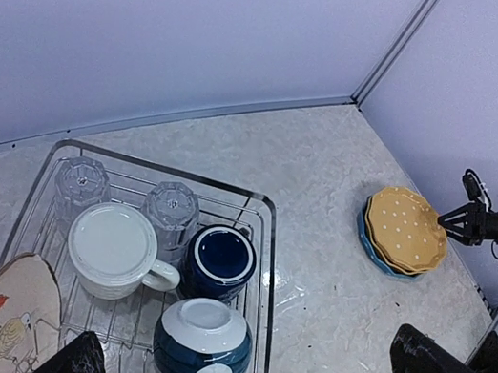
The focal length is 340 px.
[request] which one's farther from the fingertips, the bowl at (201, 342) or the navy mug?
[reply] The navy mug.
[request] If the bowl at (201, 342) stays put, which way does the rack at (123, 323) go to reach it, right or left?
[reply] Right.
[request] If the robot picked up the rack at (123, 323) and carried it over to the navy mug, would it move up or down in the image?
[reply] Up.
